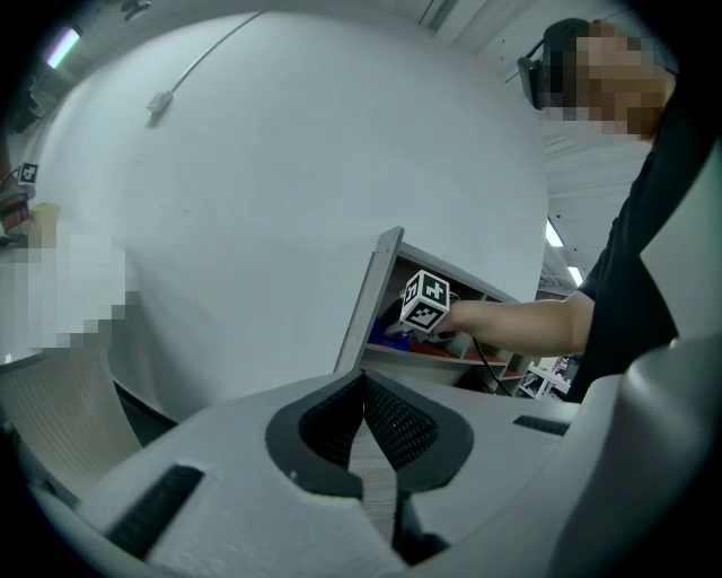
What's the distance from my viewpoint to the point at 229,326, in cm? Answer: 40.9
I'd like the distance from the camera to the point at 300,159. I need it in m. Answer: 0.395
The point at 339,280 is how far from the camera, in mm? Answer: 462
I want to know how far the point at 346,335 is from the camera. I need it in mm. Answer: 475
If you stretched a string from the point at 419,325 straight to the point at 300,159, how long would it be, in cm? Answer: 51.8
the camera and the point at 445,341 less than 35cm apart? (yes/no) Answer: no
